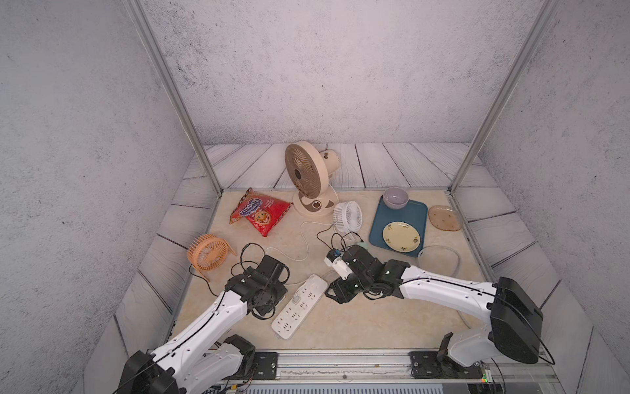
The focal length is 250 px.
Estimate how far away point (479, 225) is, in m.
1.084
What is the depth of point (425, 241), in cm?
103.1
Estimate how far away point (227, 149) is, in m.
1.093
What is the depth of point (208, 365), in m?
0.545
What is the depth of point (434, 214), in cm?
113.5
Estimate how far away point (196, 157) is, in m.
1.079
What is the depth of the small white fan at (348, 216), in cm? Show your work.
Physical span: about 14.1 cm
Edge pixels: (334, 207), (361, 225)
Span in pixels = sqrt((361 - 334)^2 + (225 - 207)^2) = 32 px
Distance from the camera = focal length * physical span / span in pixels = 250 * 14.1 / 32 = 110.2 cm
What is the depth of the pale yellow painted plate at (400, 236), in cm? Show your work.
Physical span: about 15.6 cm
Edge pixels: (382, 236), (419, 236)
Span in pixels = 419 - 382 = 37 px
Distance from the camera = focal length * physical span / span in pixels = 250 * 15.6 / 37 = 105.4 cm
